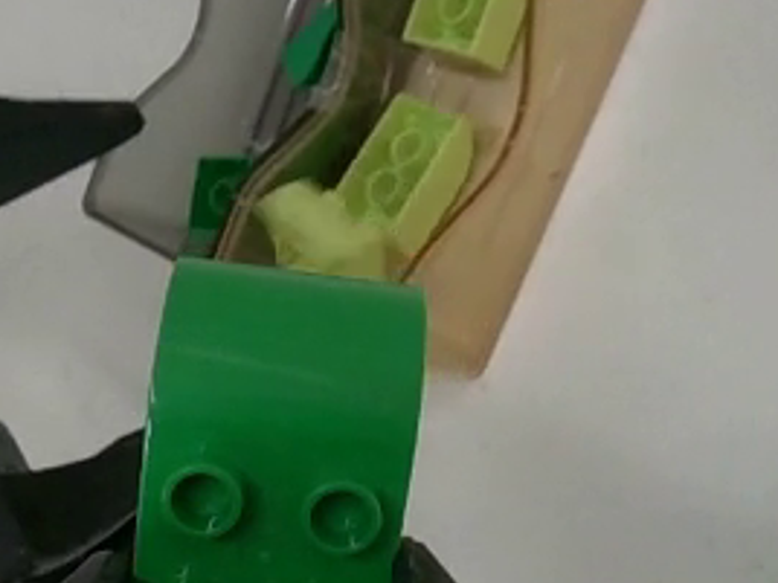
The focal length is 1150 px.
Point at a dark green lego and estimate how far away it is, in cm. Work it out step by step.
Location: (288, 372)
Edge pixels: (145, 454), (407, 488)
Size in pixels = √((407 − 145)² + (488 − 454)²) = 264 px
True size ≈ 3.1 cm
Distance from the camera = focal length × true size ÷ size in pixels = 1150 × 3.1 ÷ 264 = 13.5 cm
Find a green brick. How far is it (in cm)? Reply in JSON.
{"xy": [468, 1], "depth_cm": 38.4}
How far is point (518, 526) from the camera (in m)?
0.377
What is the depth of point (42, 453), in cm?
55.2
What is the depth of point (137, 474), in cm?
27.8
